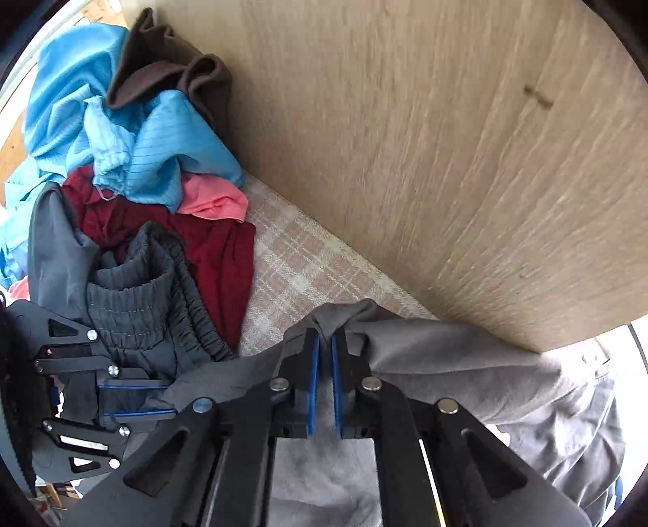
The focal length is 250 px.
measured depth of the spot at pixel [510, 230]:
84 mm.
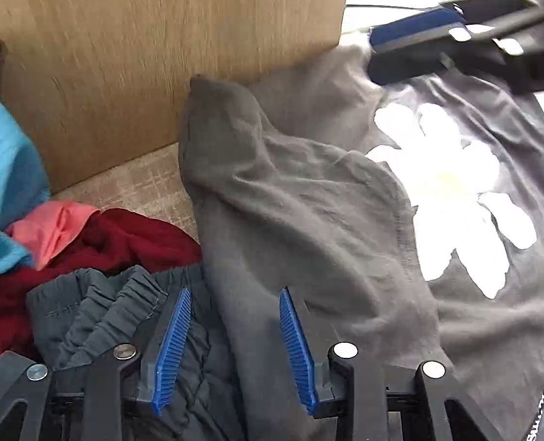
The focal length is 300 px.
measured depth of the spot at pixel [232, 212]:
155 mm.
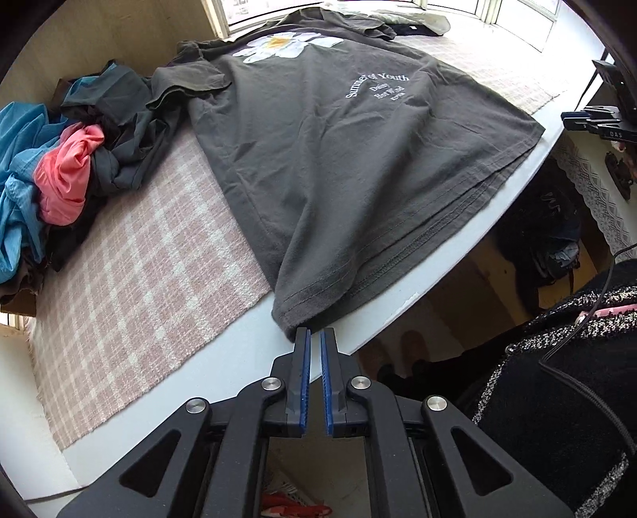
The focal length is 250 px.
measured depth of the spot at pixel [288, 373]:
86 mm.
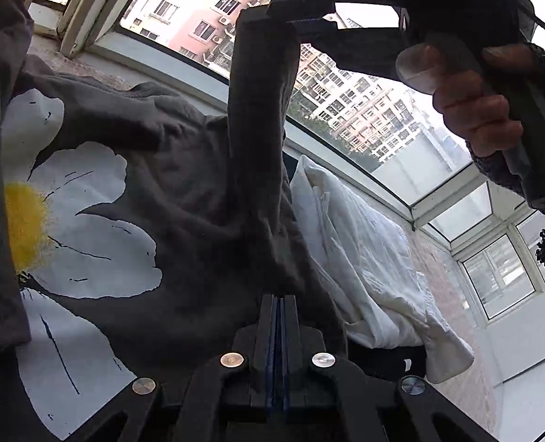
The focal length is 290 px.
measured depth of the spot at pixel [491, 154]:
126 mm.
